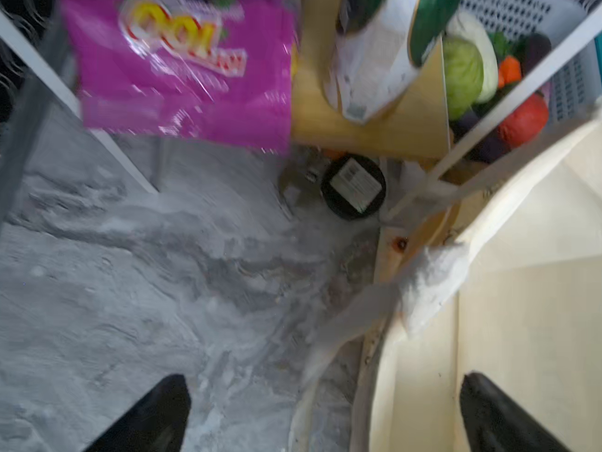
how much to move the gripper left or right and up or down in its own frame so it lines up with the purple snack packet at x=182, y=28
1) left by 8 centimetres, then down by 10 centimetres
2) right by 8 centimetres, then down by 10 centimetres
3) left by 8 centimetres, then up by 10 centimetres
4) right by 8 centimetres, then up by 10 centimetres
3
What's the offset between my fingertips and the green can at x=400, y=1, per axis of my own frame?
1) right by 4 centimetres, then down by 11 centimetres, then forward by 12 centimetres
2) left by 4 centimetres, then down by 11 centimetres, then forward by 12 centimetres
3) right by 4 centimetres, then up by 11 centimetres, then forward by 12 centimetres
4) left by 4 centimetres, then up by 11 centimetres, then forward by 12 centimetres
3
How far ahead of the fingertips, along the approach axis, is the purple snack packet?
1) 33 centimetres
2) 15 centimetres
2
